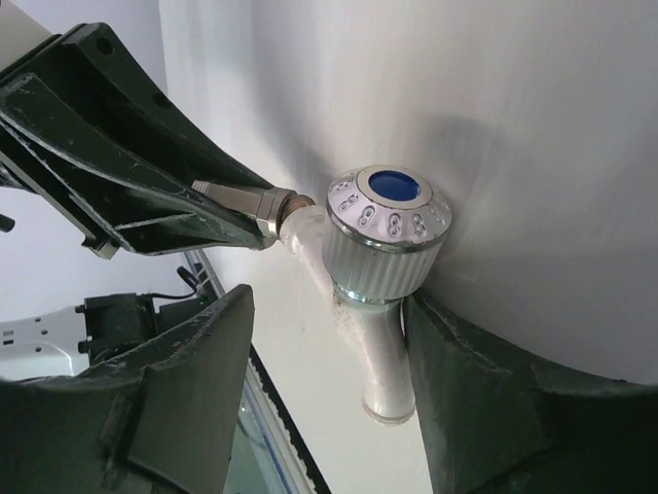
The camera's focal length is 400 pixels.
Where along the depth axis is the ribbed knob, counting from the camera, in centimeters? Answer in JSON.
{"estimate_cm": 11.1}
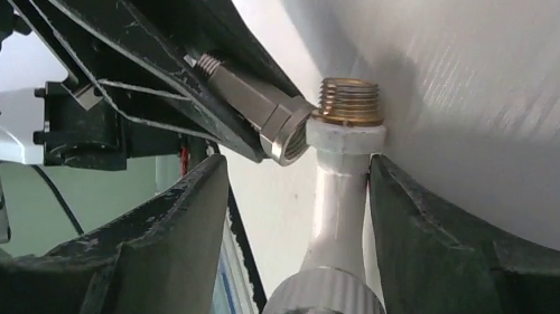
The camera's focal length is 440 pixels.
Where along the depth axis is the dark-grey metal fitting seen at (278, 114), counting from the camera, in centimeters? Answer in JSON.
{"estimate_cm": 16.3}
